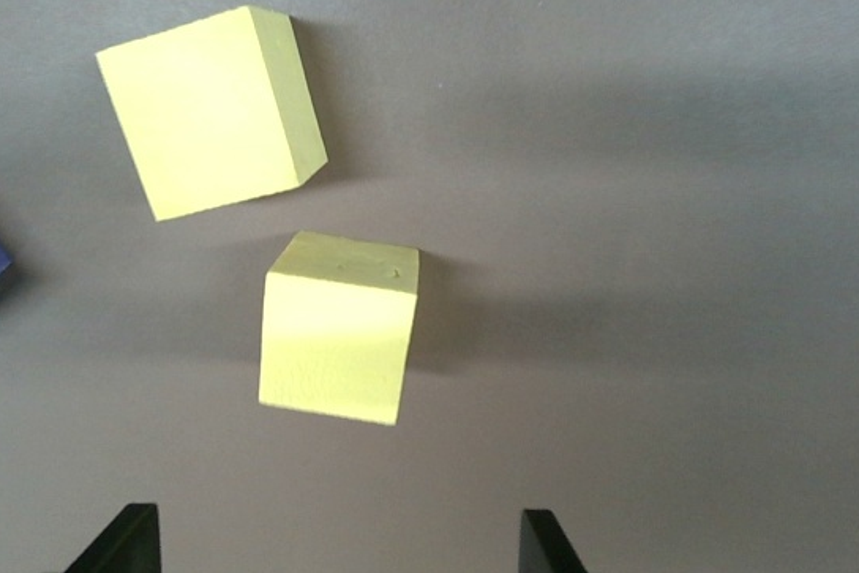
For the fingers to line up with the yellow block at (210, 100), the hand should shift 5 centimetres to the left.
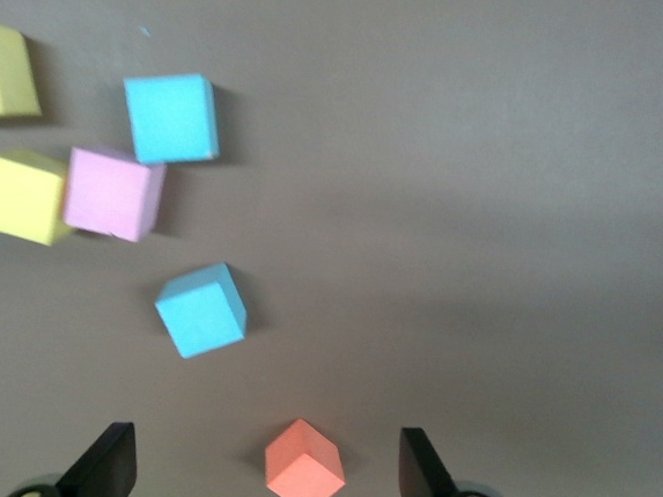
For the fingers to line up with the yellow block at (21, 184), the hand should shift 21 centimetres to the left.
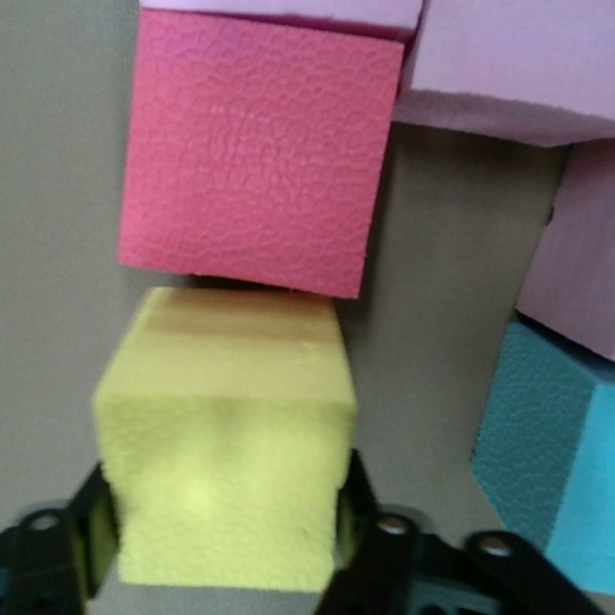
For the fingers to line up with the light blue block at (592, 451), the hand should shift 9 centimetres to the right.
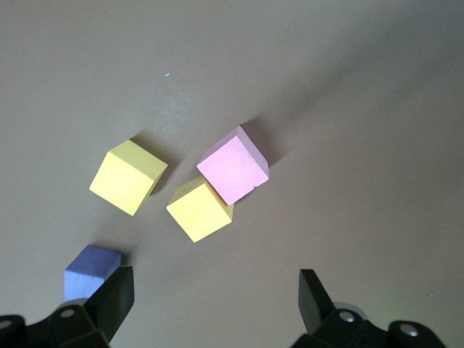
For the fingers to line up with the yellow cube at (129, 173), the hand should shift 12 centimetres to the left.
